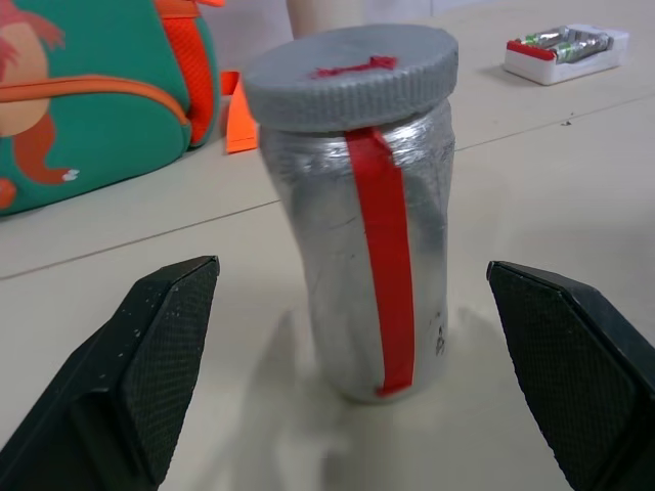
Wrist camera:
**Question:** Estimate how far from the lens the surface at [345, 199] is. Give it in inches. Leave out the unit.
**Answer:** 3.4

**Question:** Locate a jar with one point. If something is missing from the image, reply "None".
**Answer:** [358, 246]

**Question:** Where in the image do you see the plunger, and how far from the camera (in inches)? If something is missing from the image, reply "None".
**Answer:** None

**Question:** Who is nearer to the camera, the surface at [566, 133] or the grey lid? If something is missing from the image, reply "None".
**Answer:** grey lid

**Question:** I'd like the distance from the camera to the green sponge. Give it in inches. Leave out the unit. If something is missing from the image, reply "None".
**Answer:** None

